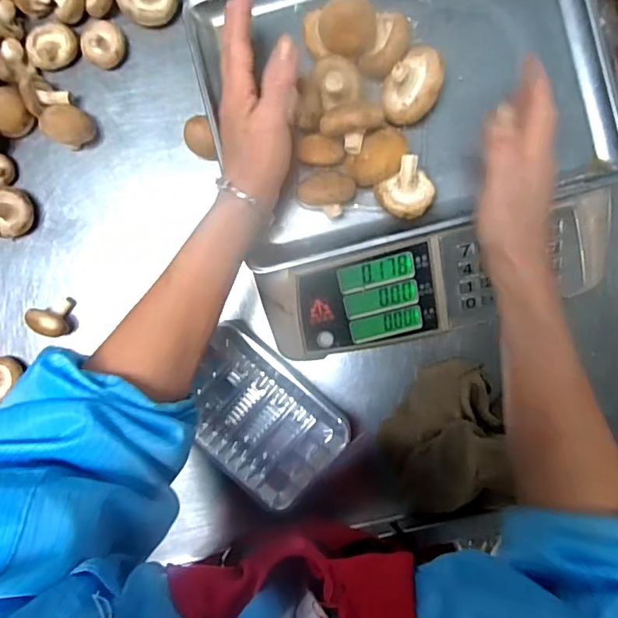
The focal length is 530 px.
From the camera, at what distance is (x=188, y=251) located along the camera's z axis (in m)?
0.378

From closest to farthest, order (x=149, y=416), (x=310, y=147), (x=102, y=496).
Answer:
(x=102, y=496) < (x=149, y=416) < (x=310, y=147)

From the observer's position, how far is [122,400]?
1.059 feet

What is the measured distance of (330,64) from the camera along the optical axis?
1.367ft

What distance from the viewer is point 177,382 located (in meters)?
0.370

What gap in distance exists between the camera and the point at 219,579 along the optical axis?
0.314 meters

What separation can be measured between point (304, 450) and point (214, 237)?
25.9cm

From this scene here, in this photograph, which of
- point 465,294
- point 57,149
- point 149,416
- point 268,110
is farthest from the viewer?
point 57,149

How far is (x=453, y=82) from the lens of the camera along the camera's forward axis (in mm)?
459

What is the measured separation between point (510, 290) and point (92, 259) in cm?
44.0

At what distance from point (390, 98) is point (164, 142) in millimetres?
267

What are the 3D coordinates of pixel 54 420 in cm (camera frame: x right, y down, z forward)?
(-14.7, 6.5, 30.5)

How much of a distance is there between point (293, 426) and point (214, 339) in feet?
0.392

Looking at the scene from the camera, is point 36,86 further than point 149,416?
Yes

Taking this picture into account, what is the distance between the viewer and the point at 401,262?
0.504 metres

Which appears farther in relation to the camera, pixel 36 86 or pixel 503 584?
pixel 36 86

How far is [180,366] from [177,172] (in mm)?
289

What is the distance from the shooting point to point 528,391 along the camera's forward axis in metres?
0.362

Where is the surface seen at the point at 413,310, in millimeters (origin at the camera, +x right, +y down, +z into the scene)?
(106, 1, 532)

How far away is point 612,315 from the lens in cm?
56.2

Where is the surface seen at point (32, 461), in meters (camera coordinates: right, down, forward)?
(-0.151, 0.083, 0.288)

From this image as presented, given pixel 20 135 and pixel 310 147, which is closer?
pixel 310 147

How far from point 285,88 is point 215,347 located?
0.273m
